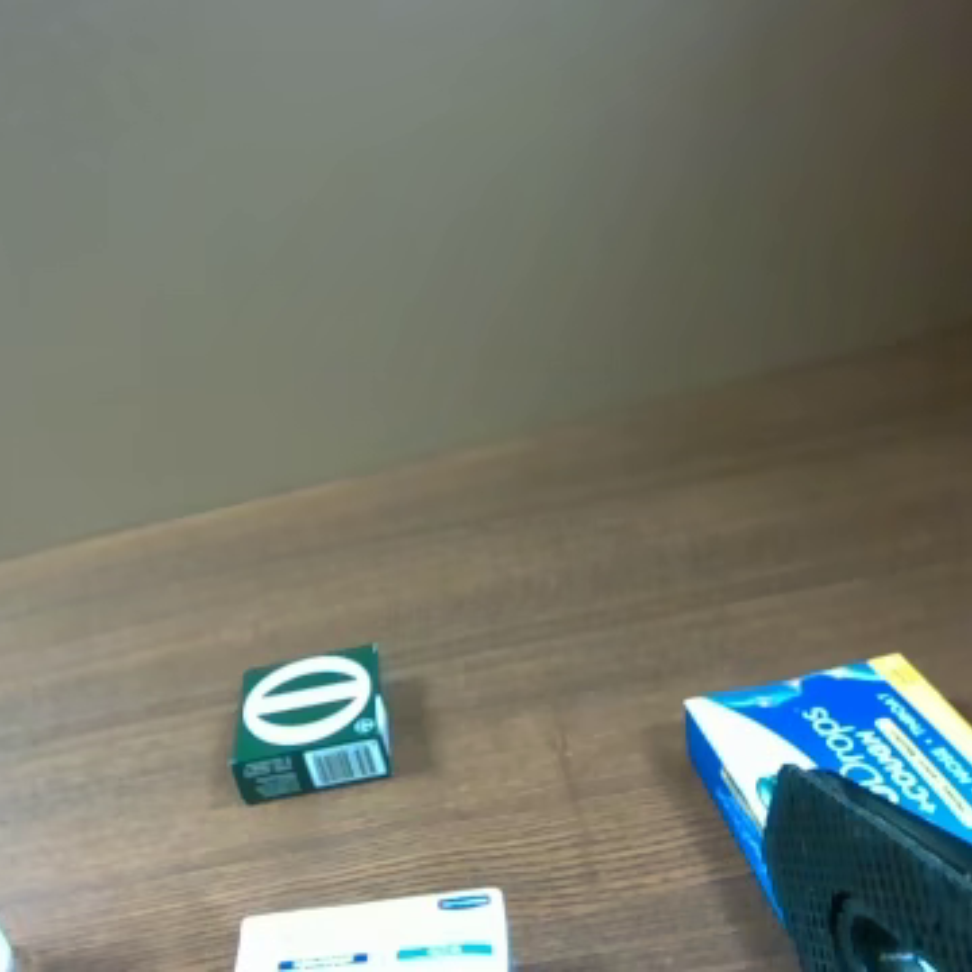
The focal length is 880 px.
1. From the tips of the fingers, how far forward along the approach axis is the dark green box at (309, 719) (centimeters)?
approx. 22.6 centimeters
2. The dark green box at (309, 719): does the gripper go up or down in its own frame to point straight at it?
down
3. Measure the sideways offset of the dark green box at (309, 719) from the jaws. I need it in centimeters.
left by 2.8 centimeters
